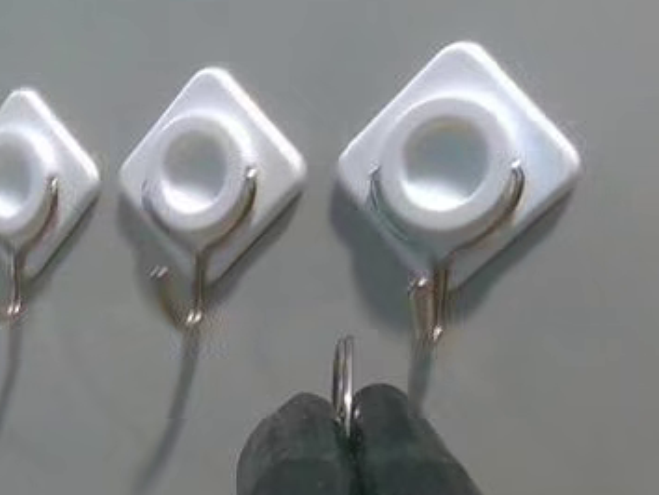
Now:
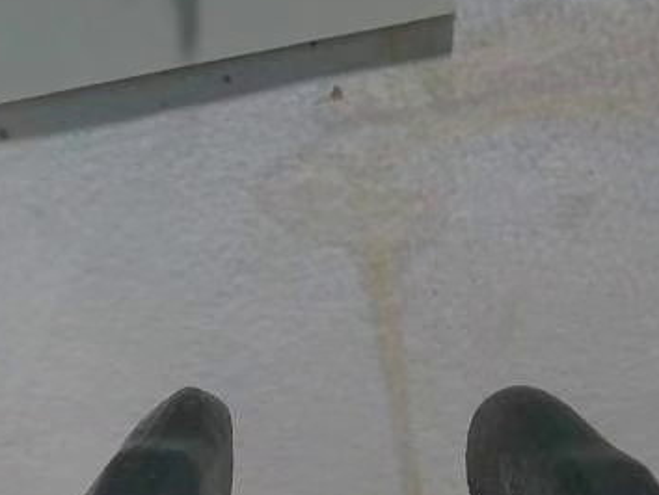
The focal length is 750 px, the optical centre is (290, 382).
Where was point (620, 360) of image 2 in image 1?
out of view
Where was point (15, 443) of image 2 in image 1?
out of view
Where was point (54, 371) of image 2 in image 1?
out of view
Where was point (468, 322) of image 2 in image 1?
out of view
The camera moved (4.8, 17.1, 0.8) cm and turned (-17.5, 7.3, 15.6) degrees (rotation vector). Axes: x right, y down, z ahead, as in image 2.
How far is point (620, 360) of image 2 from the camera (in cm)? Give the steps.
In image 1: out of view, so can't triangulate
Estimated depth ≈ 23.8 cm
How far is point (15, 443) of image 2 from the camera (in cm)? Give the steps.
In image 1: out of view, so can't triangulate
Estimated depth ≈ 31.3 cm
